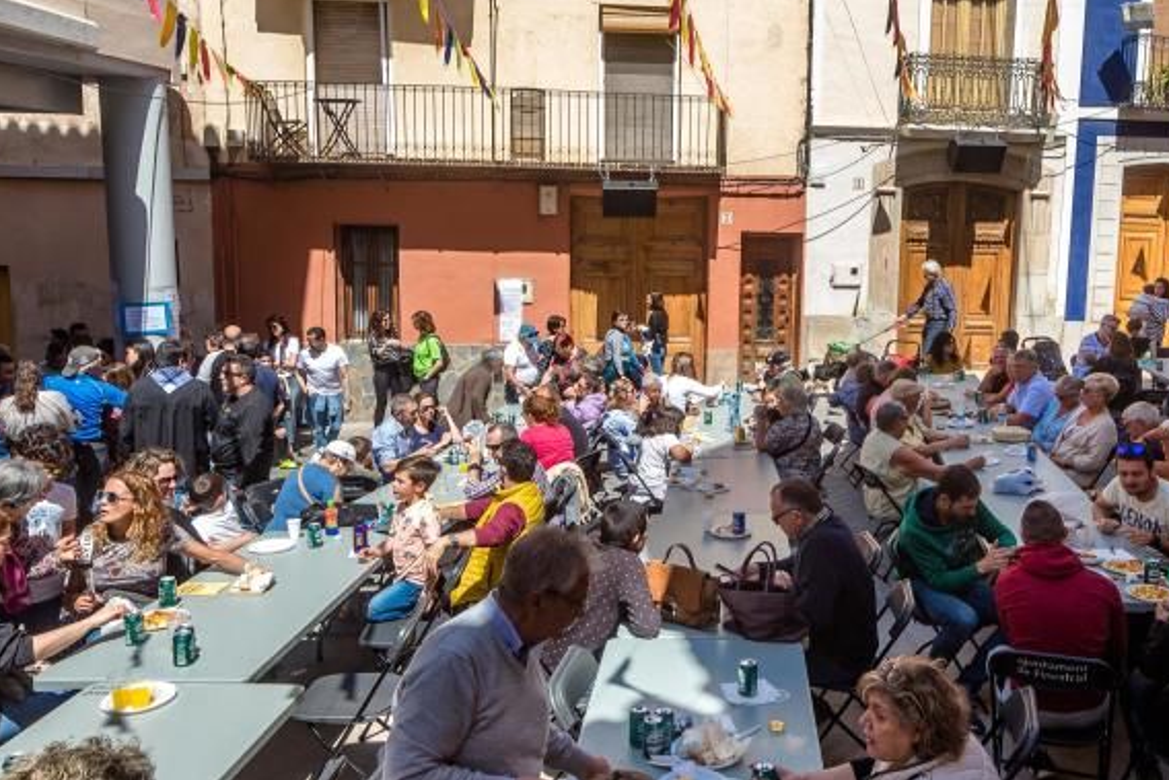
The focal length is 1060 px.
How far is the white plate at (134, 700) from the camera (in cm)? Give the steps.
Opposite edges: (101, 704), (177, 691)
True span ≈ 27.6 cm
Span in the image = √((177 - 101)² + (704 - 691)²) = 77 px
Distance = focal length · true span / span in the image = 1060 · 27.6 / 77 = 379.9 cm
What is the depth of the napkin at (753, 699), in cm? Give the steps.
Opposite edges: (720, 695), (786, 691)
True span ≈ 24.1 cm
Span in the image = √((786 - 720)² + (695 - 691)²) = 66 px
Distance = focal length · true span / span in the image = 1060 · 24.1 / 66 = 387.1 cm
